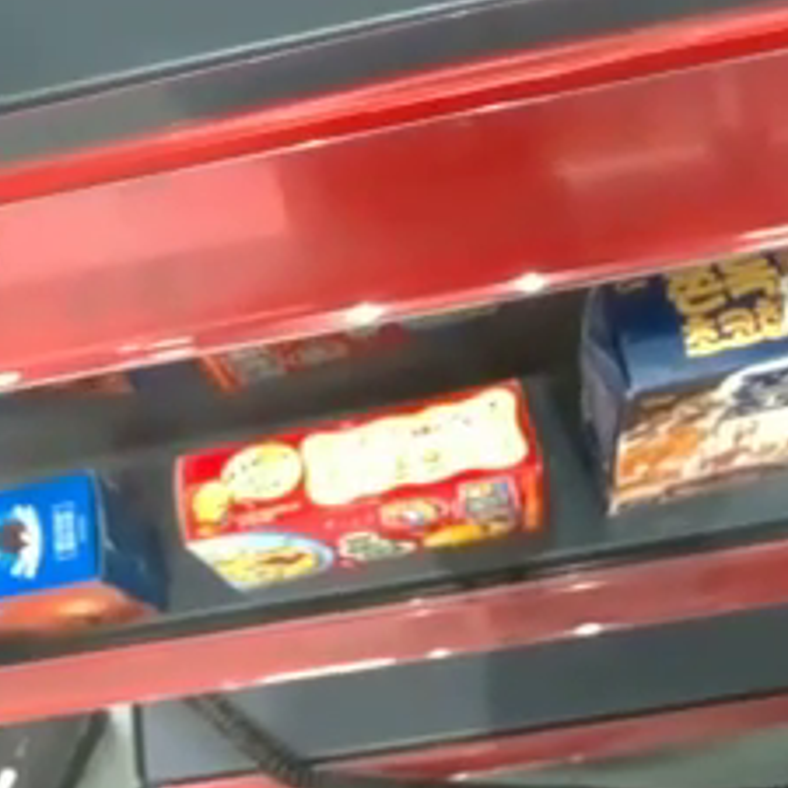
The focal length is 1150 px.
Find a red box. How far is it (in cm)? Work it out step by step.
Location: (334, 495)
Edge pixels: (182, 531), (537, 452)
Apparent size = √((537 - 182)² + (531 - 452)²) = 364 px
Real size ≈ 14.4 cm
Distance = focal length × real size / apparent size = 1150 × 14.4 / 364 = 45.5 cm
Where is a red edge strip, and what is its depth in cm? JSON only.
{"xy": [716, 583], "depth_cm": 51.6}
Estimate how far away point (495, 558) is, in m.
0.51
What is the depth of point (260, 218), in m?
0.17
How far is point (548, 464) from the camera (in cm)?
50.6
